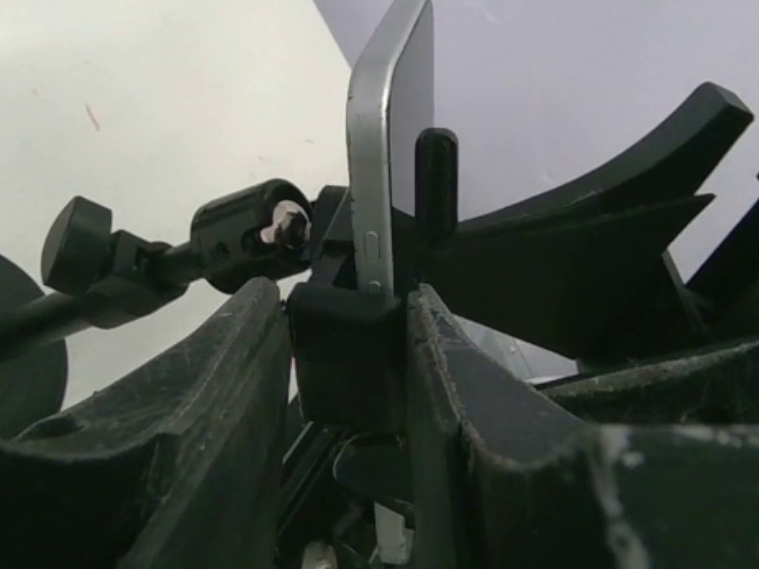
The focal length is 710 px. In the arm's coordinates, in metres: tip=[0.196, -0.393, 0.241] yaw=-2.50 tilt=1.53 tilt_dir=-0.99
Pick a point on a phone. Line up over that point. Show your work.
Phone: pixel (390, 115)
Where the gripper would land: (346, 293)
Gap right in the picture ≈ -0.022 m, after correcting for the viewing angle (in raw pixels, the point is right of the landing spot)
Gap up in the picture ≈ 0.018 m
Picture right, in the arm's axes = (cos(yaw), sin(yaw)) = (cos(-2.50), sin(-2.50)) = (-0.801, -0.598)
Picture up, in the arm's axes = (-sin(yaw), cos(yaw)) = (0.598, -0.801)
Move = gap right × picture right + gap up × picture up = -0.022 × (-0.801, -0.598) + 0.018 × (0.598, -0.801) = (0.028, -0.001) m
New position = tip + move = (0.196, -0.393) + (0.028, -0.001) = (0.224, -0.394) m
Length of the move = √(0.028² + (-0.001)²) = 0.028 m
Lined up before moving (within 0.02 m)? 0.028 ≥ 0.02, so no
